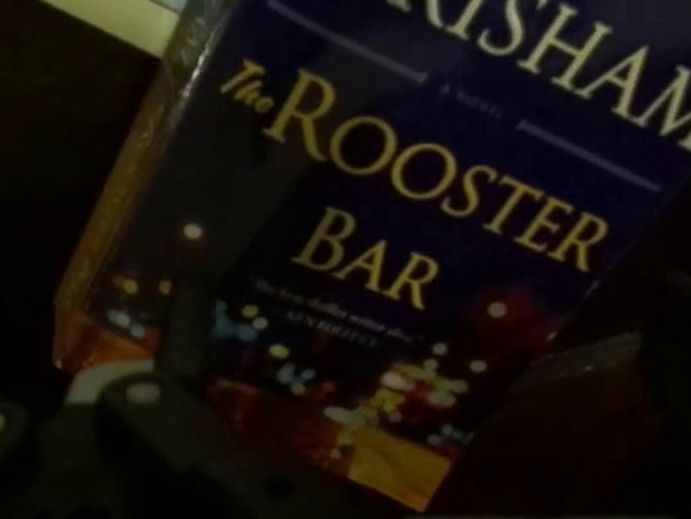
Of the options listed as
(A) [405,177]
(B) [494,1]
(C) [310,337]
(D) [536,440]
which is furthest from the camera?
(D) [536,440]

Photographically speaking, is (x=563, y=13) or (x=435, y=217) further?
(x=435, y=217)

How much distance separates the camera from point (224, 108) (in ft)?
0.61

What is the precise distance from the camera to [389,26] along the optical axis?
17.7 centimetres

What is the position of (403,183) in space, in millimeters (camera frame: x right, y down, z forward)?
(12, -16, 197)

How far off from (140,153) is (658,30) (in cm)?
10.9

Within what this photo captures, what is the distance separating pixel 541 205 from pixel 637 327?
0.10m

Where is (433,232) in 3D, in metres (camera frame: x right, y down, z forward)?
(0.019, -0.006, 0.206)

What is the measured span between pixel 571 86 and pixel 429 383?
8.2cm

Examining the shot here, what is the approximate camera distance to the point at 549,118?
192mm

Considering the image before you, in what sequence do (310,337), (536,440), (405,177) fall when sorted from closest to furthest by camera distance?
(405,177), (310,337), (536,440)

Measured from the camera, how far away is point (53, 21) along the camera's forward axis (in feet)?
0.72

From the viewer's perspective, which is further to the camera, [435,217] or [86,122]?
[86,122]

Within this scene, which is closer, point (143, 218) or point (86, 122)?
point (143, 218)

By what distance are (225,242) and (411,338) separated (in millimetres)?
51

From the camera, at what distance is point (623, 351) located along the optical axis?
0.950ft

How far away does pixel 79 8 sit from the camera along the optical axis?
200 millimetres

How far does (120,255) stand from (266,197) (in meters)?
0.04

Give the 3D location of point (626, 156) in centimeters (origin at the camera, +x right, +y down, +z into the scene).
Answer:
(5.8, -2.2, 20.0)

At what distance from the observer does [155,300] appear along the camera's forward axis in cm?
21.0

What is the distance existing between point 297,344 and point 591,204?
73 millimetres

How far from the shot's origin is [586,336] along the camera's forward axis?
0.946 ft

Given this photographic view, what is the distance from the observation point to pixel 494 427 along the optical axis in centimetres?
30.1
